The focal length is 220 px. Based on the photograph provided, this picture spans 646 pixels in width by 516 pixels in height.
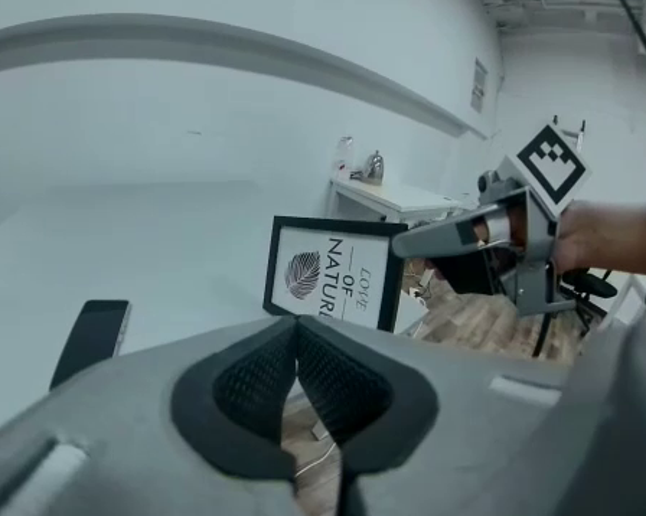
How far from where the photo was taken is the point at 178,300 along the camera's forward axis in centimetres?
31.2

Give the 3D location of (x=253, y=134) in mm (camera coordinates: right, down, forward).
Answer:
(-363, -642, 980)

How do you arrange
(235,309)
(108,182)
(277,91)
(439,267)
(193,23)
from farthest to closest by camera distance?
(277,91)
(108,182)
(193,23)
(235,309)
(439,267)

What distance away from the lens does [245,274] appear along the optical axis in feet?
1.35

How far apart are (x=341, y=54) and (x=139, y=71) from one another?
1012mm

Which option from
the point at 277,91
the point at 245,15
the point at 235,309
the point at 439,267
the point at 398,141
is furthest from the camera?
the point at 398,141

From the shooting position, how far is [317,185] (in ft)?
4.52

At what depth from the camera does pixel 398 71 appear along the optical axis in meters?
1.08

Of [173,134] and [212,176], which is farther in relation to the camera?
[212,176]

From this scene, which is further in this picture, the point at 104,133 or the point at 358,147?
the point at 358,147

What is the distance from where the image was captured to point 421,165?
1903mm

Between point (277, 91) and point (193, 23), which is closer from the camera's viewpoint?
point (193, 23)

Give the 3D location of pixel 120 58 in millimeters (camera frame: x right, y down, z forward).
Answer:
(-863, -819, 441)

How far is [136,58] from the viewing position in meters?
0.48

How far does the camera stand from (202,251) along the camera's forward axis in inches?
17.22

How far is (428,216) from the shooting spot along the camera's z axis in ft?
4.34

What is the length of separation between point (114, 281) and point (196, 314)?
178 millimetres

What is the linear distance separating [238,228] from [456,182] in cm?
286.5

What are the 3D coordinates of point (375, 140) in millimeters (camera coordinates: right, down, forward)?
(409, -854, 1447)

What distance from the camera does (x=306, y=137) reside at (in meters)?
1.16

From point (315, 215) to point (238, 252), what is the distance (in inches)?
42.68

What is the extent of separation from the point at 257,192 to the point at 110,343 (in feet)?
2.66

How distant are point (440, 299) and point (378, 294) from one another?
180.5 cm
